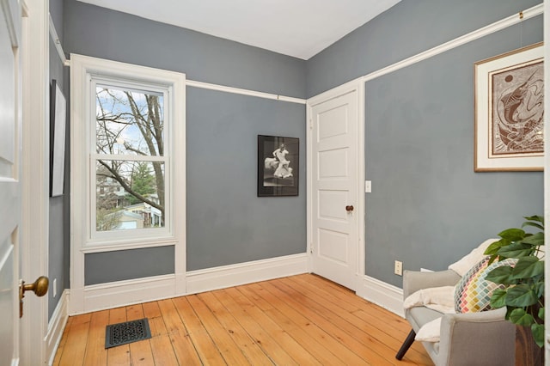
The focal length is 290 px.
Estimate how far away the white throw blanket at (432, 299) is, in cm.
175.0
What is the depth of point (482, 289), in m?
1.474
